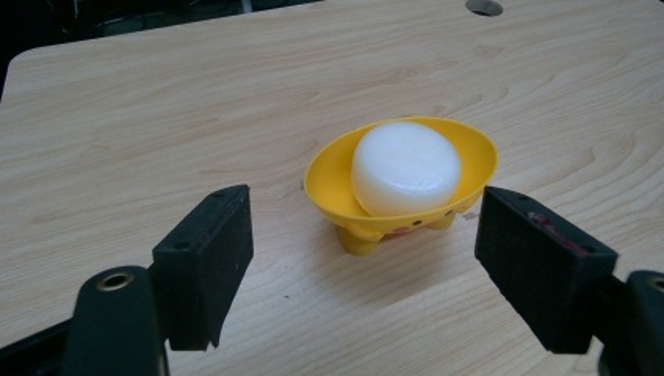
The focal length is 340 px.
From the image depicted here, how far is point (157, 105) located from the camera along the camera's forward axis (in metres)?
0.314

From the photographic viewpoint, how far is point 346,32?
1.316 ft

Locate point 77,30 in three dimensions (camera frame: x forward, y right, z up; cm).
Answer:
(144.3, -109.0, 67.6)

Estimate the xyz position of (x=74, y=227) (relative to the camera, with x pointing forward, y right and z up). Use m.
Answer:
(0.237, -0.181, -0.028)

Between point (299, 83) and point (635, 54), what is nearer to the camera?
point (299, 83)

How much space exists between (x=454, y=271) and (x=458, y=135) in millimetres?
93

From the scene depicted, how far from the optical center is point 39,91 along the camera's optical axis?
12.55 inches

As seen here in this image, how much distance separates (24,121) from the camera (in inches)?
11.63

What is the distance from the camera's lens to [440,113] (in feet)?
1.054

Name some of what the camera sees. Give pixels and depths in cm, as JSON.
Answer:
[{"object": "small yellow footed dish", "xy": [329, 177], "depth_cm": 22.0}]

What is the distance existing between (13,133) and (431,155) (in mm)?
342

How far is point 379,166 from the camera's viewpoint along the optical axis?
0.198 metres

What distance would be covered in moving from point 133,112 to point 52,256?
142 mm

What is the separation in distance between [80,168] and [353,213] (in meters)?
0.222

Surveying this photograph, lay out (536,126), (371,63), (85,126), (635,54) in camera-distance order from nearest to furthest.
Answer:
1. (85,126)
2. (536,126)
3. (371,63)
4. (635,54)

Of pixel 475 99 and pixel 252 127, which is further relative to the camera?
pixel 475 99

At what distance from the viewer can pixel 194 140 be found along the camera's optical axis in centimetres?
29.1

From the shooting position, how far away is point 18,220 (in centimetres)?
23.9
